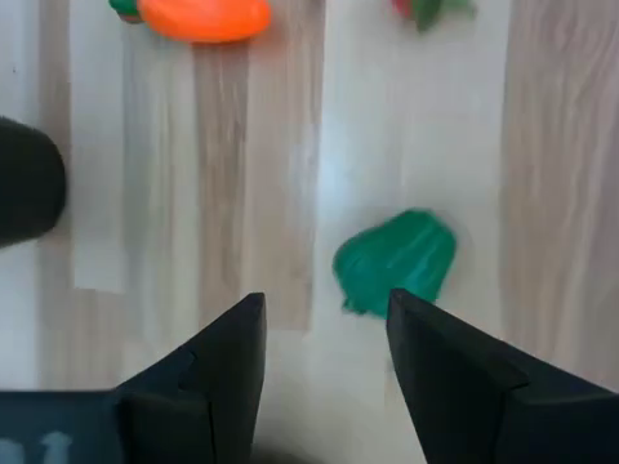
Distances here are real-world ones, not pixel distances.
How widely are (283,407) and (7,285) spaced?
0.234 meters

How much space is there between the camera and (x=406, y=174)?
0.709 feet

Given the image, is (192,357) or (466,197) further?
(466,197)

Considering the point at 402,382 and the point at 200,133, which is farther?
the point at 200,133

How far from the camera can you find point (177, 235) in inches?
10.17

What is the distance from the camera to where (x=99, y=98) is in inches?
10.50

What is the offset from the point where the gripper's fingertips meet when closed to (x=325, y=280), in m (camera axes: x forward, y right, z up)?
(0.124, 0.005, -0.007)

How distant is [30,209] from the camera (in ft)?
0.828

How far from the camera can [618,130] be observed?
0.621 feet

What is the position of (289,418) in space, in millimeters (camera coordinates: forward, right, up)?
(247, -12, -111)

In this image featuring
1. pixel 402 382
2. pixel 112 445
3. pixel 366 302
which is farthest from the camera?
pixel 366 302

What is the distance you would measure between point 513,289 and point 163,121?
0.714ft

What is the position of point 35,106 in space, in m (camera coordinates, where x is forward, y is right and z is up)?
(0.283, -0.194, 0.089)

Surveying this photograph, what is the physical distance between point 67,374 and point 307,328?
193 mm

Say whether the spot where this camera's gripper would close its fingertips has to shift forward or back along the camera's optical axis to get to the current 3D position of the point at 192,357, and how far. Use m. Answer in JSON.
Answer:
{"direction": "back", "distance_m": 0.041}

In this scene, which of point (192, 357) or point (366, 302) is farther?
point (366, 302)

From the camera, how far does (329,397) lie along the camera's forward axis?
0.239m

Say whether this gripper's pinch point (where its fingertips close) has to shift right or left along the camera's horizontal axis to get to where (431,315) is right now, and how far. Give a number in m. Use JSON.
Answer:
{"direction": "right", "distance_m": 0.022}

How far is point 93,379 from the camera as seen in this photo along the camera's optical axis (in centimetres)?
28.9

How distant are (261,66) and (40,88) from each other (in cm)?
16.7

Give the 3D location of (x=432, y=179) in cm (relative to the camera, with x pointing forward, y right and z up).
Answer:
(21.3, 6.1, 2.6)

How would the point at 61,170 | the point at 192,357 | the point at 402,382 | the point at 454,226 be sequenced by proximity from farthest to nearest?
the point at 61,170, the point at 454,226, the point at 402,382, the point at 192,357

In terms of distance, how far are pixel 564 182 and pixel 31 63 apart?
1.102 ft

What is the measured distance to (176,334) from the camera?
26.5 centimetres

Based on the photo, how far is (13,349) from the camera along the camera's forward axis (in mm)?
310

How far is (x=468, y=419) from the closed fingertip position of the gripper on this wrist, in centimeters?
4.8

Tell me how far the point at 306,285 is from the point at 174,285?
0.088 meters
